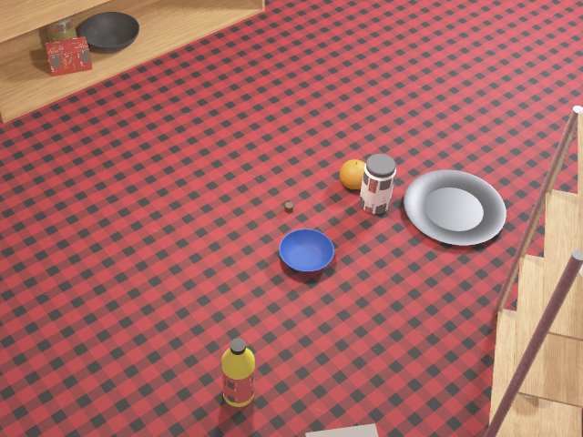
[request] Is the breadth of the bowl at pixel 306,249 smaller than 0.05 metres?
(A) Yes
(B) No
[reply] B
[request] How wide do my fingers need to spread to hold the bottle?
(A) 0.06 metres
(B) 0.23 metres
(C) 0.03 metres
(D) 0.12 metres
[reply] A
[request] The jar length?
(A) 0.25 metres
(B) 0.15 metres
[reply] B
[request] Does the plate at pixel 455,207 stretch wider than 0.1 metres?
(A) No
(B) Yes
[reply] B
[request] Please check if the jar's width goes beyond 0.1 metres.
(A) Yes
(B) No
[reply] B
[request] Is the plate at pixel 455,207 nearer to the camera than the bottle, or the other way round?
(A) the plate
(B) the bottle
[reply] B
